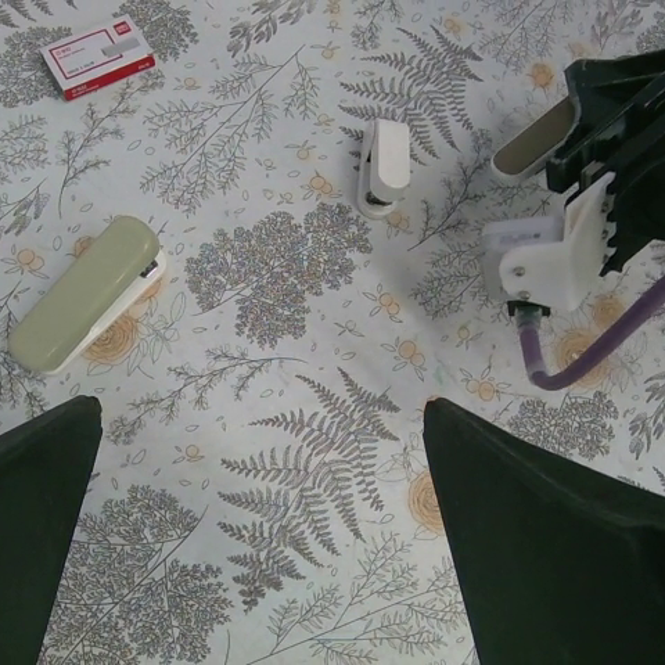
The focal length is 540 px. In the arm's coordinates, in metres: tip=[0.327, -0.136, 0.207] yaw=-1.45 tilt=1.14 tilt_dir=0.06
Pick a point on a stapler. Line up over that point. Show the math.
Stapler: at (125, 262)
Going straight down, the gripper lands at: (225, 449)
Offset right in the picture ≈ -0.060 m
Offset up in the picture ≈ 0.100 m
Picture right, in the arm's axes = (cos(yaw), sin(yaw)) = (cos(-1.45), sin(-1.45)) = (0.121, -0.993)
Picture up, in the arm's axes = (-sin(yaw), cos(yaw)) = (0.993, 0.121)
Move = offset right · picture right + offset up · picture up = -0.060 · (0.121, -0.993) + 0.100 · (0.993, 0.121) = (0.092, 0.072) m
New position = tip + move = (0.327, -0.136) + (0.092, 0.072) = (0.419, -0.064) m
Length of the move = √(0.092² + 0.072²) = 0.117 m
Lined up already (within 0.02 m)? 0.117 ≥ 0.02, so no
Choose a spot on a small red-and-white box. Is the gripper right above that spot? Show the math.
Small red-and-white box: at (107, 54)
Going straight down, the gripper lands at: (225, 449)
Offset right in the picture ≈ -0.089 m
Offset up in the picture ≈ 0.266 m
Picture right, in the arm's axes = (cos(yaw), sin(yaw)) = (cos(-1.45), sin(-1.45)) = (0.121, -0.993)
Picture up, in the arm's axes = (-sin(yaw), cos(yaw)) = (0.993, 0.121)
Move = offset right · picture right + offset up · picture up = -0.089 · (0.121, -0.993) + 0.266 · (0.993, 0.121) = (0.253, 0.121) m
New position = tip + move = (0.327, -0.136) + (0.253, 0.121) = (0.580, -0.015) m
Length of the move = √(0.253² + 0.121²) = 0.280 m
Lined up (within 0.02 m)? 0.280 ≥ 0.02, so no
